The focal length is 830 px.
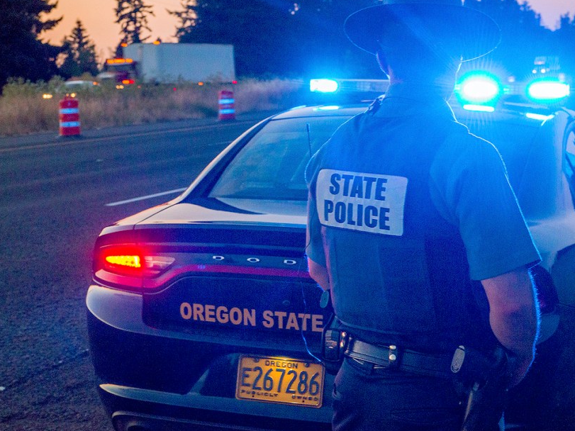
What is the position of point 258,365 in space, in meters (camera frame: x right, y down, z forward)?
(-0.10, 0.49, 2.73)

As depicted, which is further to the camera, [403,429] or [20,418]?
[20,418]

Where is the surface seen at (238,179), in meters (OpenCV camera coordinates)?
(-0.23, -0.17, 3.90)

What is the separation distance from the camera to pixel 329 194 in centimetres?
203

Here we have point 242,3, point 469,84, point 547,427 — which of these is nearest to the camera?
point 547,427

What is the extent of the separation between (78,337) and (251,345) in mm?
2523

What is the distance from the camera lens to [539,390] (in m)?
2.49

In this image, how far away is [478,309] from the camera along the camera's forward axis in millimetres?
1886

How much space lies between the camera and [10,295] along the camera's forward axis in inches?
234

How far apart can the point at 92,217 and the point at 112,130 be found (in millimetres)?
14415

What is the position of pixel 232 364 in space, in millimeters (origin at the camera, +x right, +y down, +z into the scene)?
(-182, 495, 2756)

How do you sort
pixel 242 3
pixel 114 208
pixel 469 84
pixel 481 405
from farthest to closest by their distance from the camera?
pixel 242 3
pixel 114 208
pixel 469 84
pixel 481 405

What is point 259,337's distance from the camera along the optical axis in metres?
2.74

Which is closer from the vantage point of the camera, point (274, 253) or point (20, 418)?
point (274, 253)

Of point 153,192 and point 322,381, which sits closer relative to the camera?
point 322,381

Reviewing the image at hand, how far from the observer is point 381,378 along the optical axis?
1.89m

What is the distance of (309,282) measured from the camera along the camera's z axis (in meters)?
2.70

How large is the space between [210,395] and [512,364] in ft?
4.00

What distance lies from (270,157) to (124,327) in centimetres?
144

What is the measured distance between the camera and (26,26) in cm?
4708

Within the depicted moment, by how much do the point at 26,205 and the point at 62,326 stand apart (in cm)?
524

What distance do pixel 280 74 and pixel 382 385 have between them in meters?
70.0

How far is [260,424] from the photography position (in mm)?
2720
